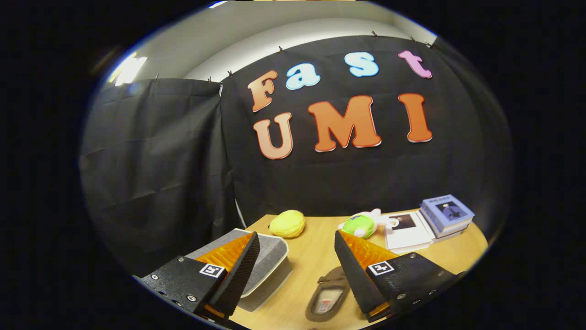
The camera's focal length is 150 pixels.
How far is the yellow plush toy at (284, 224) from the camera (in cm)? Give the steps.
True size ≈ 15.6 cm
Opposite edges: (269, 224), (305, 224)
Size in pixels = 305 - 269 = 36 px
Distance = focal length × true size / size in pixels = 150 × 15.6 / 36 = 65.0 cm
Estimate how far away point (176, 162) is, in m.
0.772
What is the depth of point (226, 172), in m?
1.086
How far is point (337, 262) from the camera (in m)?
0.393
